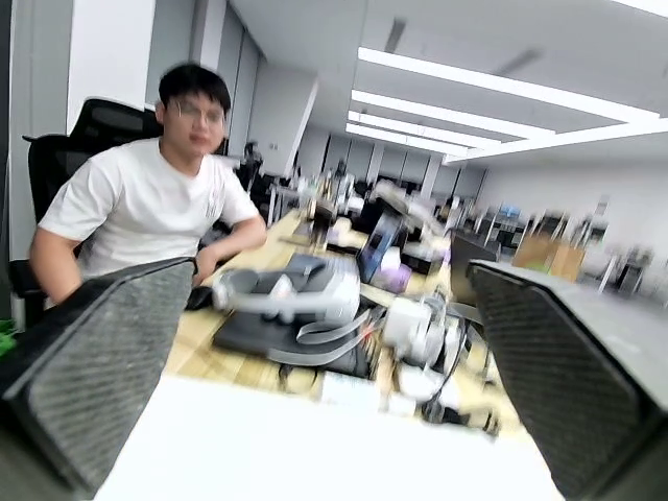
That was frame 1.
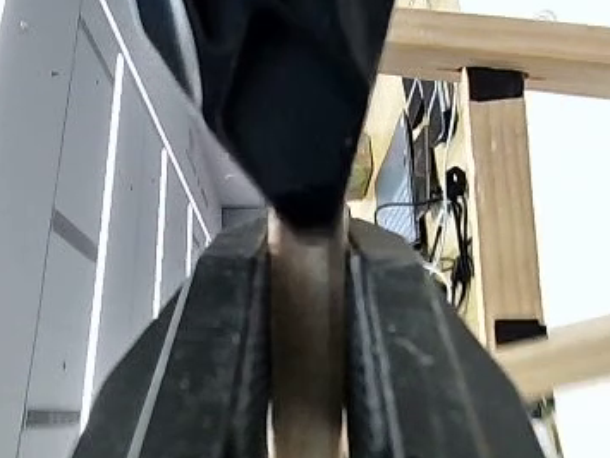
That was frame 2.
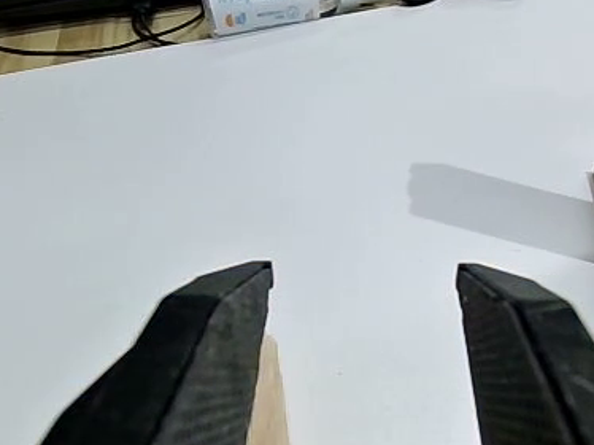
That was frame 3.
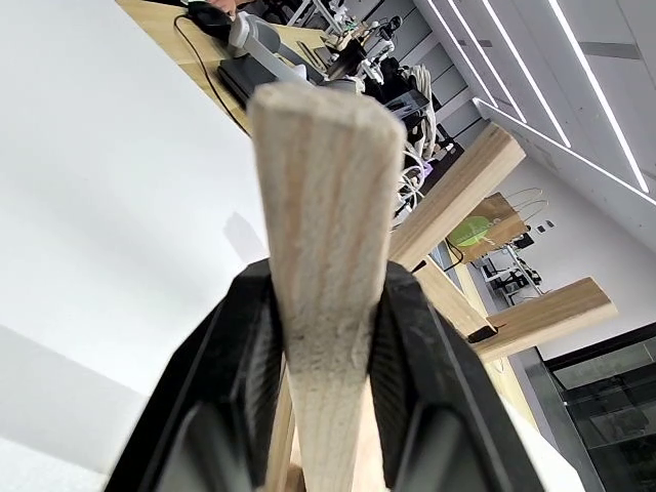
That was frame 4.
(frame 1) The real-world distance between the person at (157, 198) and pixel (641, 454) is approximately one hundred nine centimetres.
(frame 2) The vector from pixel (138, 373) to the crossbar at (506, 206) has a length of nineteen centimetres.
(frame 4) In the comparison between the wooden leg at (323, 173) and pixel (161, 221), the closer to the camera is the wooden leg at (323, 173).
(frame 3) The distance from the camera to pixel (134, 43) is forty-four centimetres.
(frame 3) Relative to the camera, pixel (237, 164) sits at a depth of thirty-one centimetres.
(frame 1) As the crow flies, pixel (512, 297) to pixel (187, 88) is one hundred three centimetres.
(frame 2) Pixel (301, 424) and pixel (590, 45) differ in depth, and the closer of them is pixel (301, 424).
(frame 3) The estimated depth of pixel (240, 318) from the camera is eight centimetres.
